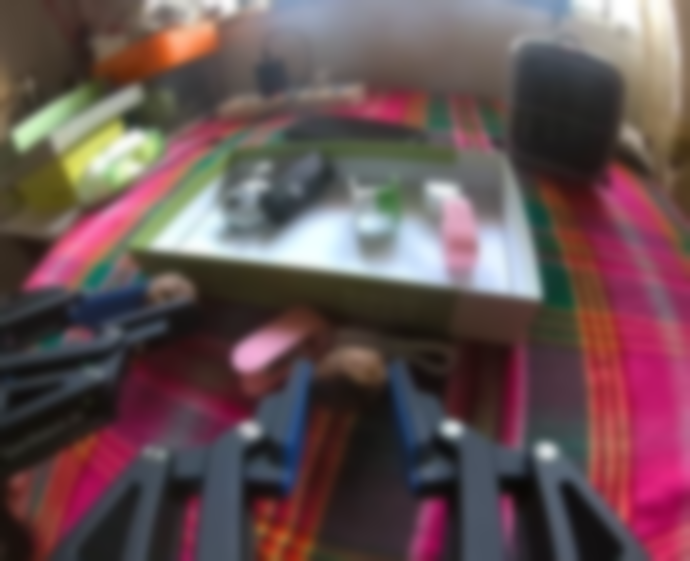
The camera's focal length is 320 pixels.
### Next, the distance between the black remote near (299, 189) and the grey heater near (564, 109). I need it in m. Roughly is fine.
Approximately 0.24 metres.

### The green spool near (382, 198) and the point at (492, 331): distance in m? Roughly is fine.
Approximately 0.11 metres.

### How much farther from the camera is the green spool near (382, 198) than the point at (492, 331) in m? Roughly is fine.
Approximately 0.06 metres.

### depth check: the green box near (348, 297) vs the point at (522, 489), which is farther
The green box near (348, 297).

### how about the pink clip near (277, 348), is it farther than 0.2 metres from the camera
No.

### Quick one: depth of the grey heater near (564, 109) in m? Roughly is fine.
Approximately 0.20 metres.

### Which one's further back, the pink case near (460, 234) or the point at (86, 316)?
The pink case near (460, 234).

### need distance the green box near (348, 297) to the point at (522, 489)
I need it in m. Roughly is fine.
Approximately 0.11 metres.

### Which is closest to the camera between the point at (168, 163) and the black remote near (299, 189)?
The black remote near (299, 189).

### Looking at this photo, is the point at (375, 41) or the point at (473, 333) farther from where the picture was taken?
The point at (375, 41).

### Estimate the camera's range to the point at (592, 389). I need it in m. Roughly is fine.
Approximately 0.12 metres.

